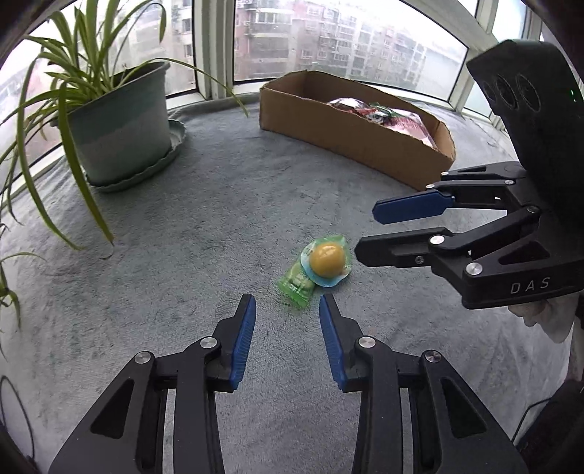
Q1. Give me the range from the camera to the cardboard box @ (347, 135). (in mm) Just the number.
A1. 234

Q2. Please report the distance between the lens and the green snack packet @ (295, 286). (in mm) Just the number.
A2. 156

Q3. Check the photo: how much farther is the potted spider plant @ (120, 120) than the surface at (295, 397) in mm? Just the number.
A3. 25

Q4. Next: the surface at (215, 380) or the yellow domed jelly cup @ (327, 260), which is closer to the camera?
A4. surface at (215, 380)

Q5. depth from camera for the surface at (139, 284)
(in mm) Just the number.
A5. 148

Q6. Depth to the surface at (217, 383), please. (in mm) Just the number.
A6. 63

